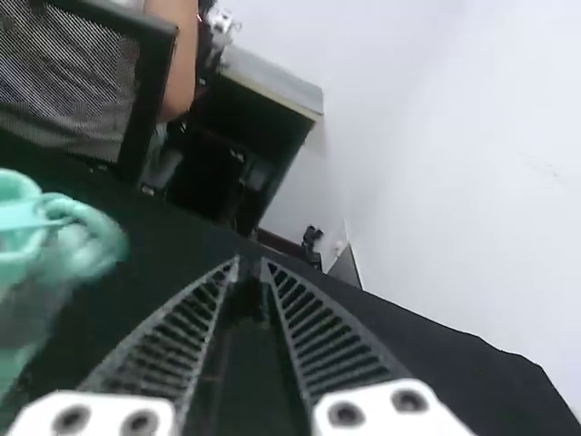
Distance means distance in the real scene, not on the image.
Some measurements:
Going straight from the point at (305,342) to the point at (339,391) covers 15 millimetres.
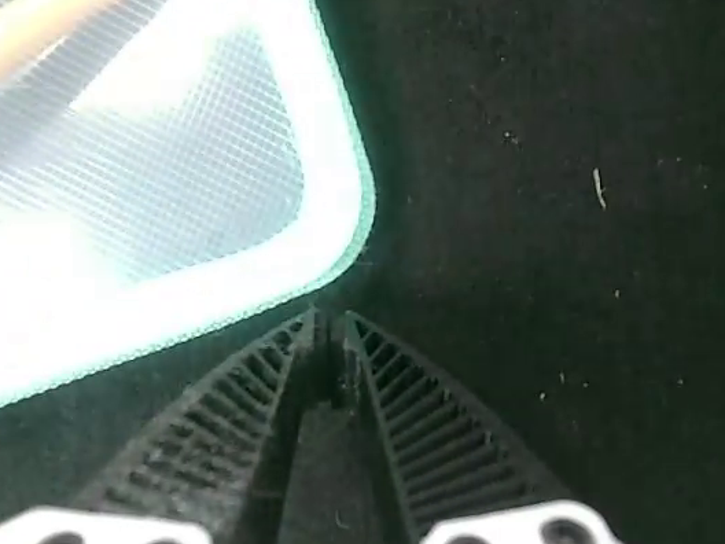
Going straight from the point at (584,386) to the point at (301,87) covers 95 millimetres.
